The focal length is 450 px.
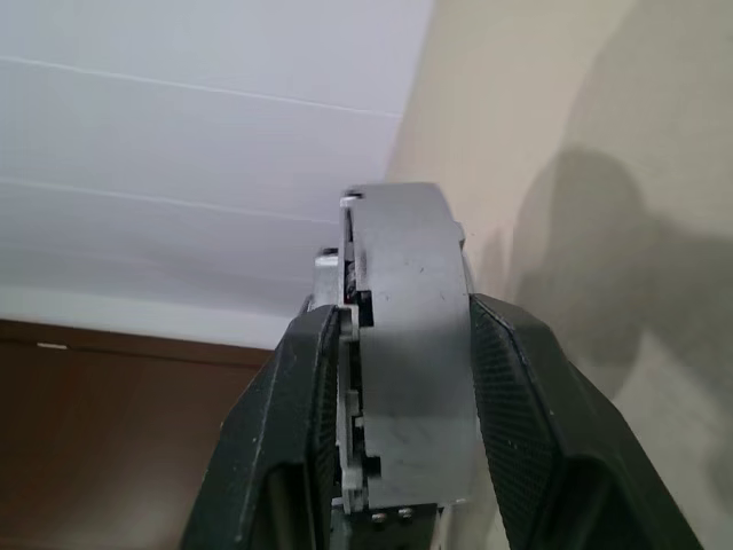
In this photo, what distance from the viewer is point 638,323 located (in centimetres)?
10.5

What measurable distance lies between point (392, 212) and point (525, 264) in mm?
79

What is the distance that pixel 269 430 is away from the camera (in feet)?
0.21

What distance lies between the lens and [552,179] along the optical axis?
15.8 cm

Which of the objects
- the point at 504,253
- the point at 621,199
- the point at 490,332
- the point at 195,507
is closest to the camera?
the point at 195,507

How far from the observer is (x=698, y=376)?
0.288 feet

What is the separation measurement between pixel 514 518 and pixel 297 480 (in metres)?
0.04

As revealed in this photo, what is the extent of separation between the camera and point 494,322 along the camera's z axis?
0.08 m

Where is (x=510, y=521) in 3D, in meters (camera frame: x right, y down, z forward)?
(0.025, 0.041, 0.074)

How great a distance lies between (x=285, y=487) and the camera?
0.199 ft

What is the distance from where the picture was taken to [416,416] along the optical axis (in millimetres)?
96

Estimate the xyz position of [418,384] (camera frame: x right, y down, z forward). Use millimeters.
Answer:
(12, 23, 95)

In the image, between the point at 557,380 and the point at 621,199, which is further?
the point at 621,199

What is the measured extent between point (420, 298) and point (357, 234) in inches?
0.85

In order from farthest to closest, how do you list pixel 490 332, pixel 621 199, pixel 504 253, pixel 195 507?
pixel 504 253 > pixel 621 199 > pixel 490 332 > pixel 195 507

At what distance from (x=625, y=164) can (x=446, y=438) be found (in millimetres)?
86

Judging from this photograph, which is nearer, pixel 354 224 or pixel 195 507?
pixel 195 507

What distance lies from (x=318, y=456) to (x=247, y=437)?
0.034ft

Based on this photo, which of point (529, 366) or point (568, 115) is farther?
point (568, 115)

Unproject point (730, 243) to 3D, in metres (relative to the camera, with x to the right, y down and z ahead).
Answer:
(0.071, -0.006, 0.086)

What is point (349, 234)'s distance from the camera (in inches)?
4.41

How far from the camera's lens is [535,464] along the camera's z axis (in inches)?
2.52
